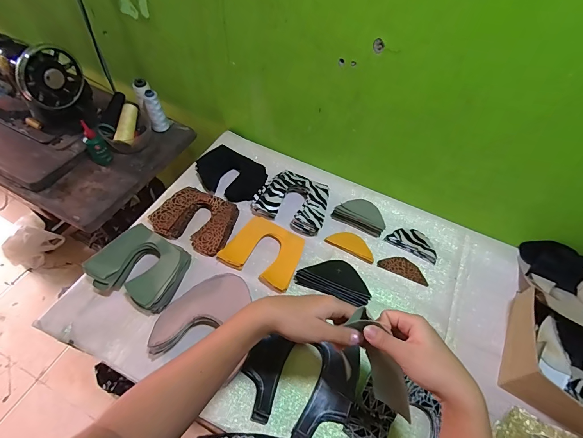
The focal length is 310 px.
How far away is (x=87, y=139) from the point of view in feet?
2.495

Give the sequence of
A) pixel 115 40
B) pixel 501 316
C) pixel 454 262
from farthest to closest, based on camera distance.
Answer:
pixel 115 40 > pixel 454 262 > pixel 501 316

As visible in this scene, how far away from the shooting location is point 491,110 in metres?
0.541

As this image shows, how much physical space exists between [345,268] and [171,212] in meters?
0.399

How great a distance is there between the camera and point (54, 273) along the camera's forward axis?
1.440m

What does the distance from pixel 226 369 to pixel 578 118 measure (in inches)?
25.24

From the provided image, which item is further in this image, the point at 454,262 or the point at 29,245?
the point at 29,245

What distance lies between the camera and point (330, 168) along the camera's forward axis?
0.832 meters

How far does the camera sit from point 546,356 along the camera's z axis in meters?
0.549

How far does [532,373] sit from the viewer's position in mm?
483

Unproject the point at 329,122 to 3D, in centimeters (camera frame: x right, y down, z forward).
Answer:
(8.8, -22.5, 72.4)

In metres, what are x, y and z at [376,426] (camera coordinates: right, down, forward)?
(0.137, 0.333, 0.499)

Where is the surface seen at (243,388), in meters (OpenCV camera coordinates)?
(-0.082, 0.290, 0.535)

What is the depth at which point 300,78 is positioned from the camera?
26.86 inches

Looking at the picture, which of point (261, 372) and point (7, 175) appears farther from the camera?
point (7, 175)

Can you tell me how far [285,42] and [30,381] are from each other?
1477mm

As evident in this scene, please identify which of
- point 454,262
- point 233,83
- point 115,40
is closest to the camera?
point 454,262

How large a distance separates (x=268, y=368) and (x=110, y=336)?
0.298m

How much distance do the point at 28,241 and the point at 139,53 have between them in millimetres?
1045

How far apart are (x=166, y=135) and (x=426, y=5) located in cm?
71.7

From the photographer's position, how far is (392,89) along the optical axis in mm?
599

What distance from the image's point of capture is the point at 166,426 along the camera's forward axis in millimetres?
305

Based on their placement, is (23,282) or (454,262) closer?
(454,262)
